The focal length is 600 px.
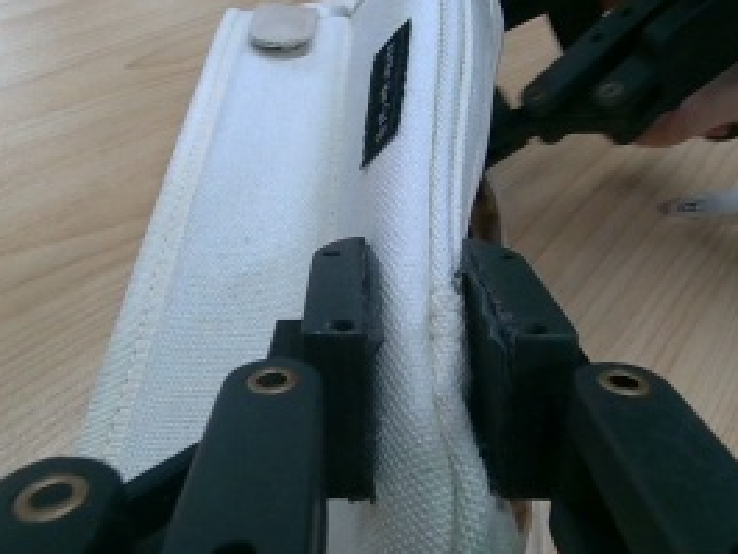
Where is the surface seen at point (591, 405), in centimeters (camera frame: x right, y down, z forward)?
(2.6, 1.5, 7.0)

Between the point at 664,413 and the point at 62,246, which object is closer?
the point at 664,413

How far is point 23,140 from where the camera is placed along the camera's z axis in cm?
21.0

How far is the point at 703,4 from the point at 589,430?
0.472ft

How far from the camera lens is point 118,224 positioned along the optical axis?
7.83 inches

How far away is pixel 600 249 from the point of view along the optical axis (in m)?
0.249

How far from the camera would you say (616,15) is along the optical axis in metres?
0.178

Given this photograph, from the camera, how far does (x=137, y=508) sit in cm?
6.5

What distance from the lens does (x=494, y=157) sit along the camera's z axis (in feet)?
0.647

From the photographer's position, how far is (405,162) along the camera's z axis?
0.125m

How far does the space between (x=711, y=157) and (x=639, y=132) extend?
172 millimetres

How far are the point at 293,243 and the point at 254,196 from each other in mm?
25

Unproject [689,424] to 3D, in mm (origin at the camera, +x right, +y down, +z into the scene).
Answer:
(36, 17, 66)

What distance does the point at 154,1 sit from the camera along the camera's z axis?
27.5cm

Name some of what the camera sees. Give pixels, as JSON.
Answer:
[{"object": "white canvas pencil case", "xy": [343, 176]}]

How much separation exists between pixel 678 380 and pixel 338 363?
182 millimetres

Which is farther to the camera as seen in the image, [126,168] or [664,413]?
[126,168]

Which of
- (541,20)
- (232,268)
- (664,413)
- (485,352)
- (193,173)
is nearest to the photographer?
(664,413)
